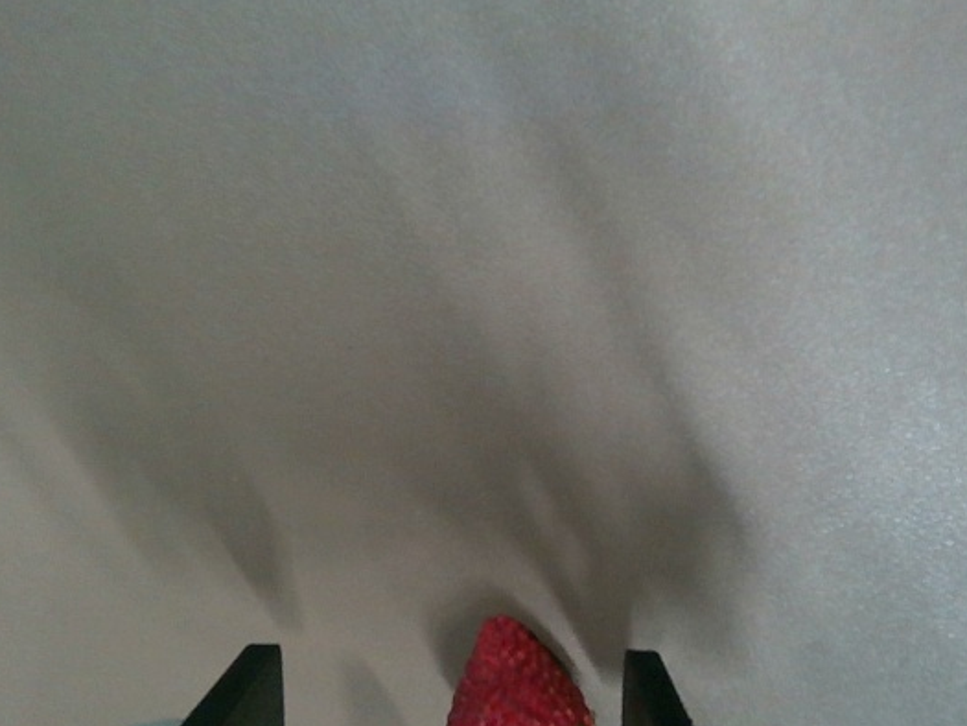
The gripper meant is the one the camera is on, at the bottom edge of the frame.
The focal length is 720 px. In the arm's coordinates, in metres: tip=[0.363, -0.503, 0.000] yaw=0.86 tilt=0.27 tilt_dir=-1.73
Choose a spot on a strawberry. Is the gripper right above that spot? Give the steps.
Strawberry: pixel (522, 719)
Where the gripper would land: (458, 690)
Offset right in the picture ≈ 0.020 m
Offset up in the picture ≈ 0.009 m (measured in the arm's xy plane; from this camera angle, the point appears below the landing spot)
Picture right, in the arm's axes = (cos(yaw), sin(yaw)) = (cos(0.86), sin(0.86)) = (0.652, 0.758)
Picture up, in the arm's axes = (-sin(yaw), cos(yaw)) = (-0.758, 0.652)
Move = offset right × picture right + offset up × picture up = 0.020 × (0.652, 0.758) + 0.009 × (-0.758, 0.652) = (0.006, 0.021) m
Target = tip + move = (0.363, -0.503) + (0.006, 0.021) = (0.369, -0.482) m
Length of the move = √(0.006² + 0.021²) = 0.022 m
Lined up (within 0.02 m)? 0.022 ≥ 0.02, so no
